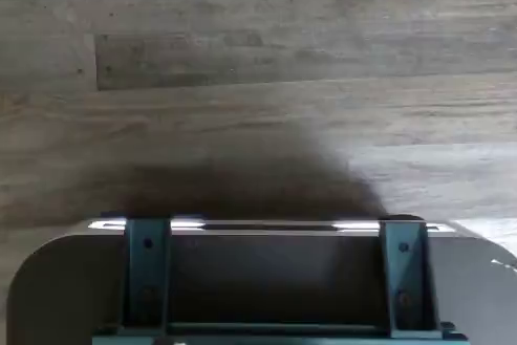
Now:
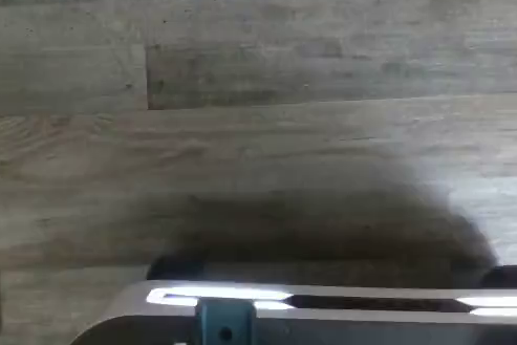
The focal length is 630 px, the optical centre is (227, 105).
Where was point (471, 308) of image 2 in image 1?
[338, 229]
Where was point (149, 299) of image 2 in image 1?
[90, 226]
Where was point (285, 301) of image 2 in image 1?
[198, 227]
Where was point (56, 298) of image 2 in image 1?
[15, 254]
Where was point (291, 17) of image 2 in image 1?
[219, 12]
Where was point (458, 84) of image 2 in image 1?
[357, 69]
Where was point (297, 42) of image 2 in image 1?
[224, 33]
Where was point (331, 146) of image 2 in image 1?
[253, 121]
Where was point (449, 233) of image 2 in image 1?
[350, 192]
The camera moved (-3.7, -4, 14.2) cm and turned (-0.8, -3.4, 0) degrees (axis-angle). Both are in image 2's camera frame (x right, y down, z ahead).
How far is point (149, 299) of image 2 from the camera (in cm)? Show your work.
Same point in image 1: (90, 226)
Lens distortion: small
Corrected for the turn = (90, 226) rotated by (0.8, 3.4, 0) degrees = (129, 216)
Disparity in y = 216 - 299 = -83 px
Pixels from centre = 216 - 105 = 111 px
Depth = (focal length * move down - pixels from centre * move ahead) / disparity = (630 * (-4) - 111 * 14.2) / (-83) = (-2520 - 1576.2) / (-83) = -4096.2 / (-83) = 49.4 cm
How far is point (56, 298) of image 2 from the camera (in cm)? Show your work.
Same point in image 1: (15, 254)
Lens distortion: small
Corrected for the turn = (15, 254) rotated by (0.8, 3.4, 0) degrees = (56, 242)
Disparity in y = 242 - 298 = -56 px
Pixels from centre = 242 - 105 = 137 px
Depth = (focal length * move down - pixels from centre * move ahead) / disparity = (630 * (-4) - 137 * 14.2) / (-56) = (-2520 - 1945.4) / (-56) = -4465.4 / (-56) = 79.7 cm
